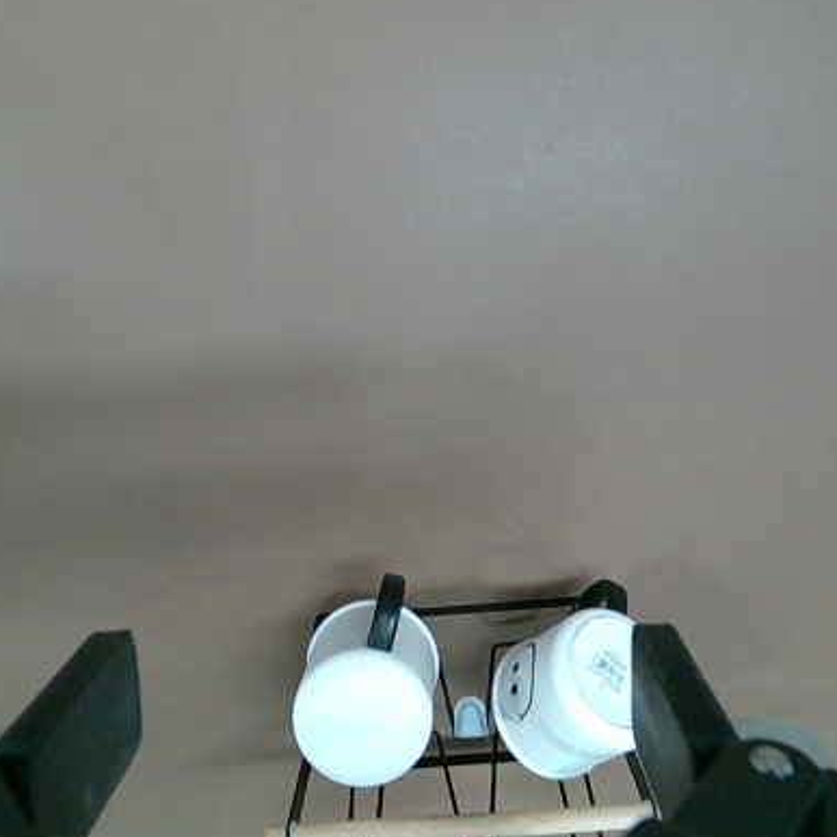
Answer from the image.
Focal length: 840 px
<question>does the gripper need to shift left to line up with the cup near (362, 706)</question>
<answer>yes</answer>
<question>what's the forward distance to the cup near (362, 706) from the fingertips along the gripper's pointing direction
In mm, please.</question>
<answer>330 millimeters</answer>
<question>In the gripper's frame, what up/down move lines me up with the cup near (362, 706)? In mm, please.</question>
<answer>209 millimeters down</answer>
